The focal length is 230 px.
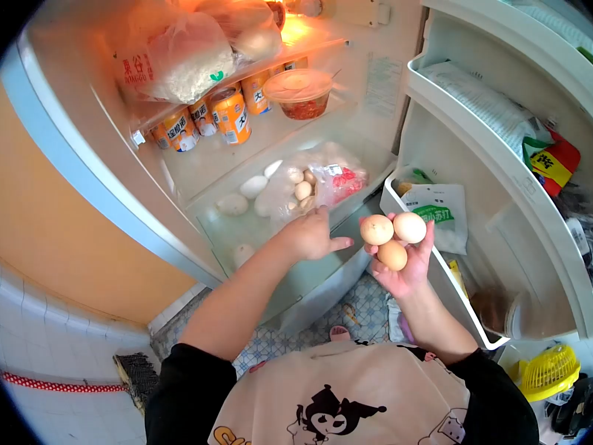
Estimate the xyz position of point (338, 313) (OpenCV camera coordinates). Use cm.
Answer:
(25.4, 56.1, 131.0)

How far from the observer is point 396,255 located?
0.977 feet

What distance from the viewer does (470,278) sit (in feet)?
1.238

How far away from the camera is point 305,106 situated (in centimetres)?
43.1

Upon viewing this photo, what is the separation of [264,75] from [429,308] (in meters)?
0.550

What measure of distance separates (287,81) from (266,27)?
6.15 inches

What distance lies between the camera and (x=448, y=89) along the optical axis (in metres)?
0.191

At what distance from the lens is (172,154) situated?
17.92 inches

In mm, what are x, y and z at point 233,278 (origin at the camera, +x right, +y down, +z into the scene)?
(-82, 73, 283)

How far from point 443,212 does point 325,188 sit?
245mm

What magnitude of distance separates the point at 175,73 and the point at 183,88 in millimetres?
26

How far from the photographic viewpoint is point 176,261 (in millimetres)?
268

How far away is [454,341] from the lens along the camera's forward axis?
10.43 inches

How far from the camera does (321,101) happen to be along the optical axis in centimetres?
44.2

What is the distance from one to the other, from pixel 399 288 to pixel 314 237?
0.503 feet

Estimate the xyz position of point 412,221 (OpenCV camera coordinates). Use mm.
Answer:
(155, -1, 280)

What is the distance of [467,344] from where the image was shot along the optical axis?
0.847 feet
